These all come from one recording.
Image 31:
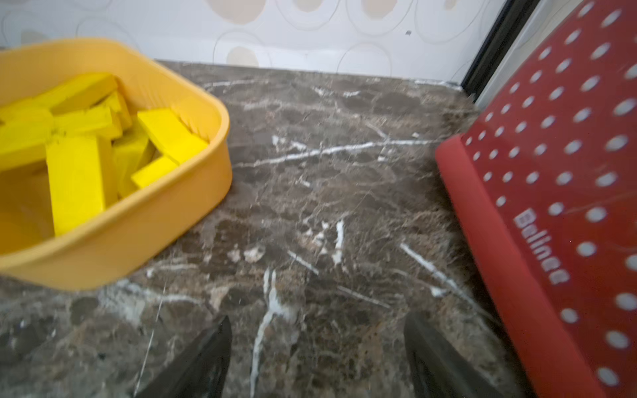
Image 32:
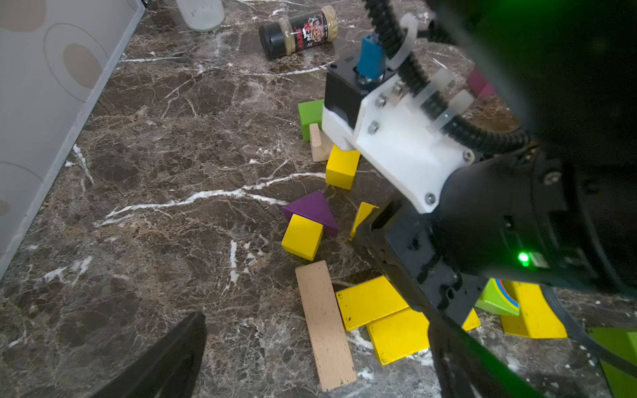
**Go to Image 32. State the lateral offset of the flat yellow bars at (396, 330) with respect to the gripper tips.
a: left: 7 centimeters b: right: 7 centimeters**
b

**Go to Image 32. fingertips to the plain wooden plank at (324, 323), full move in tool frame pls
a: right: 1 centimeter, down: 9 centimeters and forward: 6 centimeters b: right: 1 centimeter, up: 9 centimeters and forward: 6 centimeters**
a

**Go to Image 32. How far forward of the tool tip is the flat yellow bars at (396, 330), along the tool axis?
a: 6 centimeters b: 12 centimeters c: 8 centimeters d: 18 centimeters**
a

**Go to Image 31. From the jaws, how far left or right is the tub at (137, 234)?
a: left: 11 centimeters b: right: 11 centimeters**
a

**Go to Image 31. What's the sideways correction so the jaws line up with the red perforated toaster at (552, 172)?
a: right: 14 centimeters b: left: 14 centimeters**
a

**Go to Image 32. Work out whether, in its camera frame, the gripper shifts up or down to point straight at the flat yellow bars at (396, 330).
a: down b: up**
a

